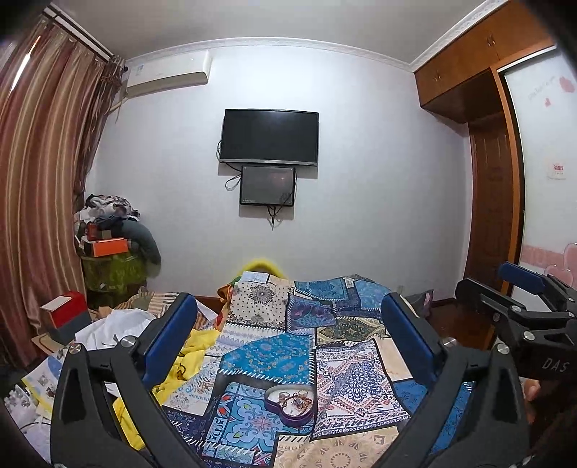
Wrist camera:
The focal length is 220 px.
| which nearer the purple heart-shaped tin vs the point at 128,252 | The purple heart-shaped tin. |
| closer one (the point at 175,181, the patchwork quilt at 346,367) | The patchwork quilt at 346,367. |
